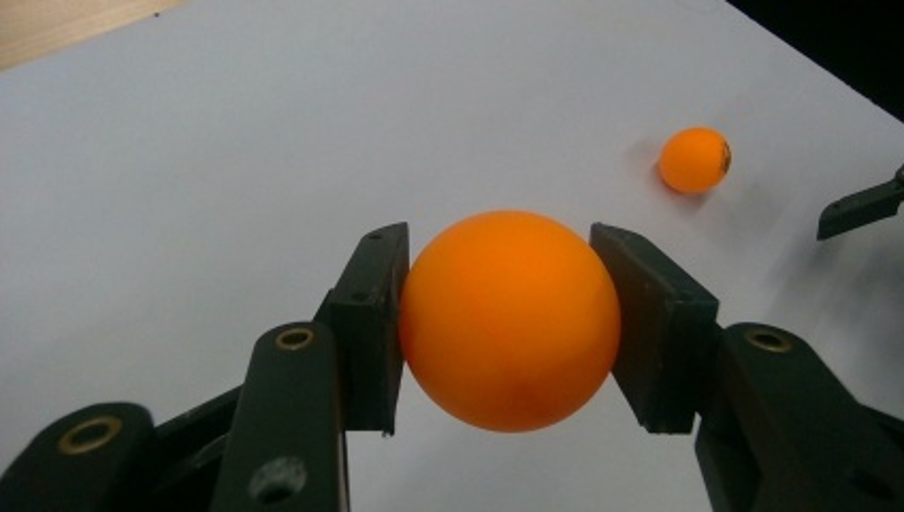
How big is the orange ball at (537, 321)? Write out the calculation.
Actual size ≈ 4.2 cm
Endpoints: (399, 321), (619, 321)
Size in the image = 619 - 399 = 220 px
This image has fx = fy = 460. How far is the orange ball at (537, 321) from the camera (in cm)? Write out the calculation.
Distance from the camera = focal length * actual size / size in the image = 460 * 4.2 / 220 = 8.8 cm
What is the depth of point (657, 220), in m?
0.288
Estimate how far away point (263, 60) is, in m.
0.278
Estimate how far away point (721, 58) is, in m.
0.373
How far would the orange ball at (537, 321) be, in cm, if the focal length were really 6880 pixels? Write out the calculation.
Distance from the camera = focal length * actual size / size in the image = 6880 * 4.2 / 220 = 131.3 cm
